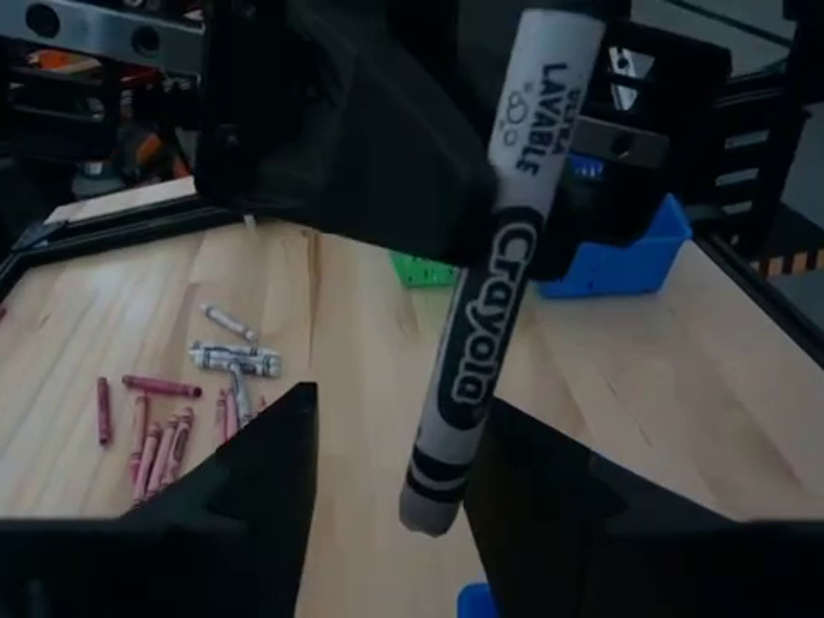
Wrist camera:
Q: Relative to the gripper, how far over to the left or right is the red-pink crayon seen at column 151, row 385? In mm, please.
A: Left: 172 mm
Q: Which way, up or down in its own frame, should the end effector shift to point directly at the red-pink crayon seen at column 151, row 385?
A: Down
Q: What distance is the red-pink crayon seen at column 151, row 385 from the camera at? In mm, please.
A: 467 mm
